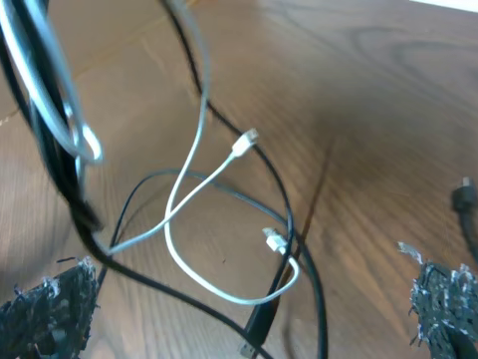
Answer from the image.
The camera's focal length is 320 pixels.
Taken left-right from the claw, the white plug @ column 242, row 148 is located 0.7 centimeters to the left.
Along the tool axis, the white plug @ column 242, row 148 sits beyond the tool tip by 29.0 centimeters.
